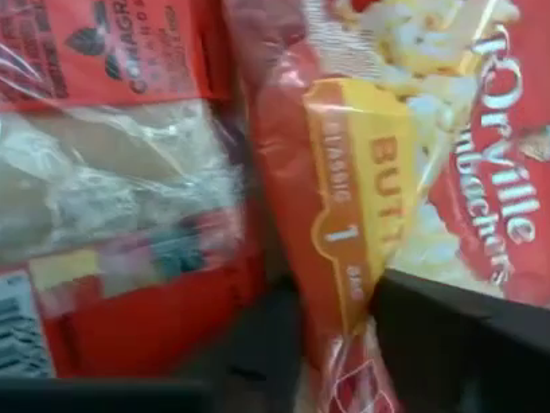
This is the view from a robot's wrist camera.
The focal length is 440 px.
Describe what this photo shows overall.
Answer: The photo is a blurry close-up of shiny, mostly red snack packaging, with yellow areas and pictures of popcorn. Printed words and part of a barcode can be seen on the wrappers. Dark shapes, probably parts of the gripper, show along the bottom.
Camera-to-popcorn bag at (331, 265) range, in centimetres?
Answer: 8.7 cm
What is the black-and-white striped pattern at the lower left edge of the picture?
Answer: A barcode
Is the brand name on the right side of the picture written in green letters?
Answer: No, the letters are white
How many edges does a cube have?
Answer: Twelve
